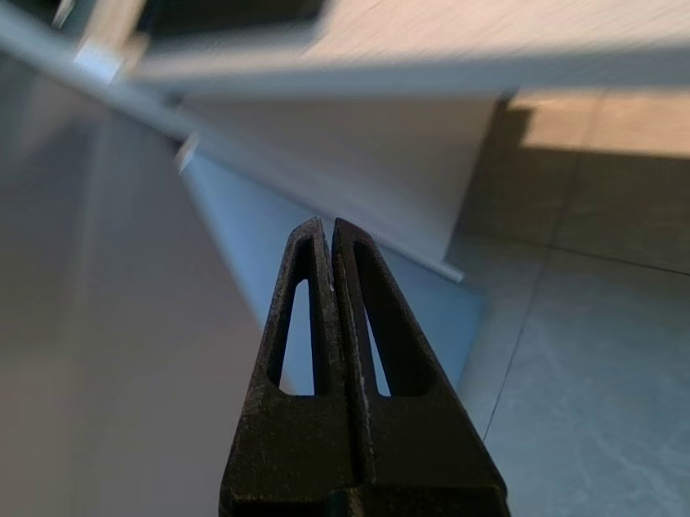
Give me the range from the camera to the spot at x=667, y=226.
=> 99.3 centimeters
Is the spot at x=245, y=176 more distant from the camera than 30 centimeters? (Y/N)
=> Y
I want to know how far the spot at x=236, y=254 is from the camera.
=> 60.9 centimeters
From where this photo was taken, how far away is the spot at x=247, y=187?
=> 62.1 centimeters
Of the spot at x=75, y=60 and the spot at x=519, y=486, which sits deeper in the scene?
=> The spot at x=519, y=486
